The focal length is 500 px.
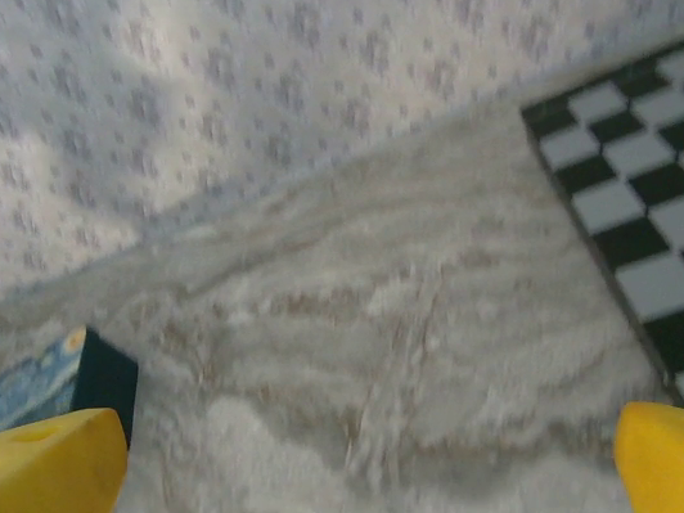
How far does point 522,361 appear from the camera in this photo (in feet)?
1.163

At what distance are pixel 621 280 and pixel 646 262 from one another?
0.064ft

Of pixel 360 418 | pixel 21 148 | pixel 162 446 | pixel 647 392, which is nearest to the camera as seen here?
pixel 647 392

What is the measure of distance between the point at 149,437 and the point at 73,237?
373mm

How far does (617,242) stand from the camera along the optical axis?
0.332 m

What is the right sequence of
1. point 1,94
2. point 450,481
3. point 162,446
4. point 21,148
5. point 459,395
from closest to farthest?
point 450,481
point 459,395
point 162,446
point 1,94
point 21,148

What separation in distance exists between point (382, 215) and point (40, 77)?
0.406 metres

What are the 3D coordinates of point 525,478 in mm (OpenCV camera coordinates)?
(113, 137, 307)

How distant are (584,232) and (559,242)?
0.032m

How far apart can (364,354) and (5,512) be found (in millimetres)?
367

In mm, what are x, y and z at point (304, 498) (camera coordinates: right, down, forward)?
(-27, 177, 373)

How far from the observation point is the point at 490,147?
51.0 cm

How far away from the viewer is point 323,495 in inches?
14.46

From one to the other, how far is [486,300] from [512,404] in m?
0.089

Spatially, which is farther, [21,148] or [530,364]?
[21,148]

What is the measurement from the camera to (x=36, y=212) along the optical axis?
0.703 meters

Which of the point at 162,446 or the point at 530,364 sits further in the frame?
the point at 162,446

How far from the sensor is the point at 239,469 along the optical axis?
0.416m

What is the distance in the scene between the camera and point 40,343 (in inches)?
27.50

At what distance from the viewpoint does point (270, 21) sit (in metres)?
0.505

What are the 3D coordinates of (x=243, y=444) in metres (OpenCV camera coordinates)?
(-0.082, 0.158, 0.431)

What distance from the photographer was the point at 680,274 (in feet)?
0.975

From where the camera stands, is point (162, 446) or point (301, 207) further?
point (301, 207)
